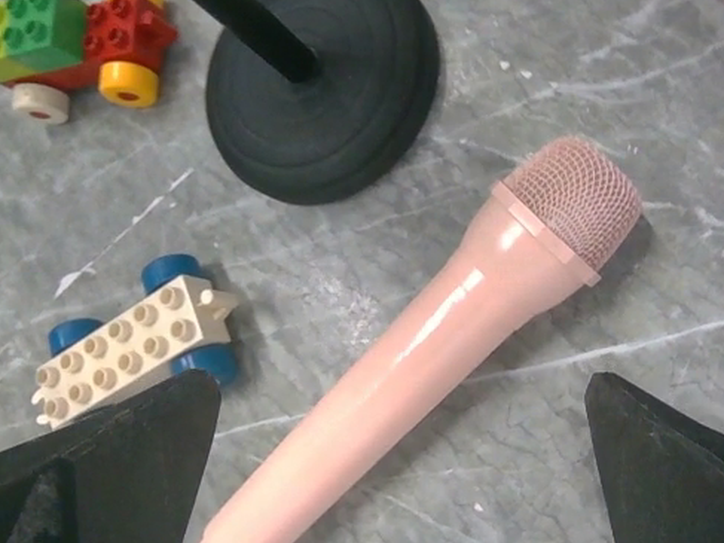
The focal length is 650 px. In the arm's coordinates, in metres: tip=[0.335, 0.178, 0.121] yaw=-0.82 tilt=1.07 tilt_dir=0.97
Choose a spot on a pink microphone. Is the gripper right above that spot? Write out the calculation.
Pink microphone: pixel (552, 225)
Going straight down, the gripper lands at: (513, 395)
Offset right in the picture ≈ 0.026 m
Offset up in the picture ≈ 0.053 m
Picture right, in the arm's axes = (cos(yaw), sin(yaw)) = (cos(-0.82), sin(-0.82)) = (0.682, -0.731)
Picture up, in the arm's axes = (-sin(yaw), cos(yaw)) = (0.731, 0.682)
Move = offset right · picture right + offset up · picture up = 0.026 · (0.682, -0.731) + 0.053 · (0.731, 0.682) = (0.056, 0.017) m
Target = tip + move = (0.335, 0.178) + (0.056, 0.017) = (0.391, 0.195) m
Length of the move = √(0.056² + 0.017²) = 0.059 m
Lined up (within 0.02 m)? 0.059 ≥ 0.02, so no
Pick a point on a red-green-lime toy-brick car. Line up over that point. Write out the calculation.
Red-green-lime toy-brick car: pixel (49, 43)
Going straight down, the gripper lands at: (513, 395)
Offset right in the picture ≈ -0.210 m
Offset up in the picture ≈ 0.167 m
Picture right, in the arm's axes = (cos(yaw), sin(yaw)) = (cos(-0.82), sin(-0.82)) = (0.682, -0.731)
Picture up, in the arm's axes = (-sin(yaw), cos(yaw)) = (0.731, 0.682)
Move = offset right · picture right + offset up · picture up = -0.210 · (0.682, -0.731) + 0.167 · (0.731, 0.682) = (-0.021, 0.267) m
Target = tip + move = (0.335, 0.178) + (-0.021, 0.267) = (0.314, 0.445) m
Length of the move = √((-0.021)² + 0.267²) = 0.268 m
Already lined up (within 0.02 m)? 0.268 ≥ 0.02, so no
